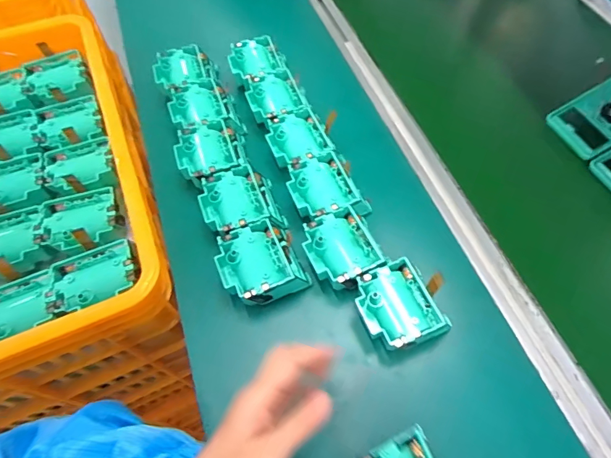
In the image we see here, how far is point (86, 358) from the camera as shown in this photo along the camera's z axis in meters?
0.455

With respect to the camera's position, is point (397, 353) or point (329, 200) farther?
point (329, 200)

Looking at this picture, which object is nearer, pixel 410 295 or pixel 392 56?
pixel 410 295

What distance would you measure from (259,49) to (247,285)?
0.344 meters

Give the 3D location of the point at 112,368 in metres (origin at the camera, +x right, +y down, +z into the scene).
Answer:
(-0.229, 0.167, 0.509)

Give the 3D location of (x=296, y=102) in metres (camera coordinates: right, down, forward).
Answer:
(-0.010, -0.158, 0.513)

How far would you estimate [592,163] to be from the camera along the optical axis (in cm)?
48.1

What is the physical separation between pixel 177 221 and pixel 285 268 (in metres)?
0.172

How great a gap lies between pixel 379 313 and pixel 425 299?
4.6 centimetres

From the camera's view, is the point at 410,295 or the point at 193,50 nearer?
the point at 410,295

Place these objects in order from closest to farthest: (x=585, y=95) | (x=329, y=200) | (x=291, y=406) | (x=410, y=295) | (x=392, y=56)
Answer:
(x=291, y=406)
(x=410, y=295)
(x=329, y=200)
(x=585, y=95)
(x=392, y=56)

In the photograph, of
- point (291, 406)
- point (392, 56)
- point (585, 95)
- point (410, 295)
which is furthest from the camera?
point (392, 56)

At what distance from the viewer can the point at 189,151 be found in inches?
19.34

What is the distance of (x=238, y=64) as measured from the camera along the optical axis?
56.7cm

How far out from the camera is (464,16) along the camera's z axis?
32.60 inches

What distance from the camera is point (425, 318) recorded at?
367 millimetres

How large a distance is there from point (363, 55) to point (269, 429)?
0.526 metres

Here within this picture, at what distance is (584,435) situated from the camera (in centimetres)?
33.8

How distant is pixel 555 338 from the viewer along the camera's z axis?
0.383 meters

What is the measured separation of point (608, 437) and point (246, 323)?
34.5 centimetres

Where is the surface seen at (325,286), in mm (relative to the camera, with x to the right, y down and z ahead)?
(22, 59, 422)

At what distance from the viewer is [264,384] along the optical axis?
0.289 metres
